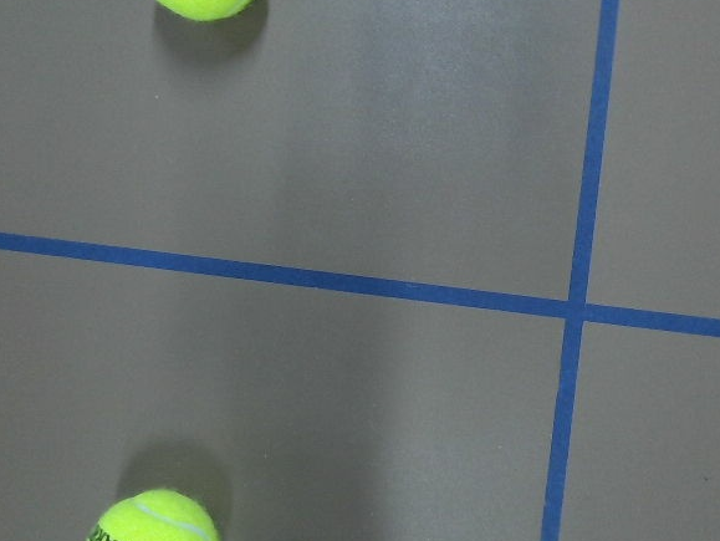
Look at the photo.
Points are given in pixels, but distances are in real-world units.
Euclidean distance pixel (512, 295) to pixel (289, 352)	0.132 m.
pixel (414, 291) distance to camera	0.328 m.
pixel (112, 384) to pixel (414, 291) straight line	0.185 m.
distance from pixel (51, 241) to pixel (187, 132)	0.104 m.
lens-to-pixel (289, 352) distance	0.333 m.
